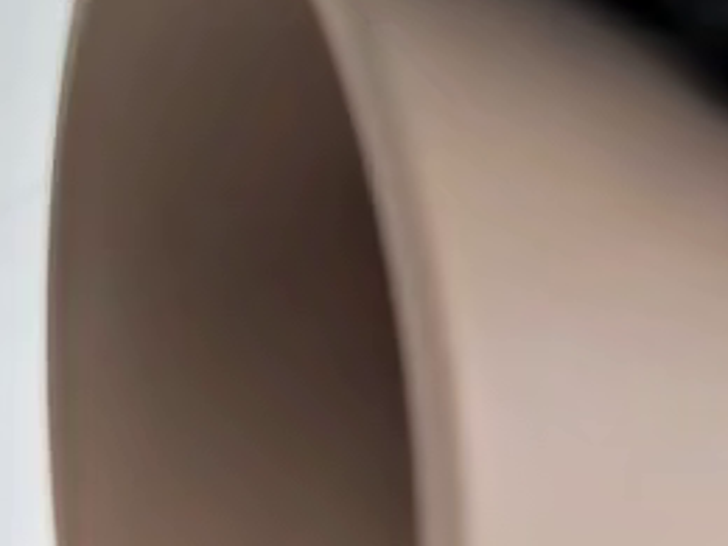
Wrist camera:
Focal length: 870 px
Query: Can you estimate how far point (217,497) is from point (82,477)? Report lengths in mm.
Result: 15
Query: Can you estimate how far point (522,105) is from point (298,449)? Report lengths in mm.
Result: 67
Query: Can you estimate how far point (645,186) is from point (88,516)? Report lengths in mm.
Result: 78
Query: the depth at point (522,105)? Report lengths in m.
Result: 0.058
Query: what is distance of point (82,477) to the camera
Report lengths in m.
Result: 0.110
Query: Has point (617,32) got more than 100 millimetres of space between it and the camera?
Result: No
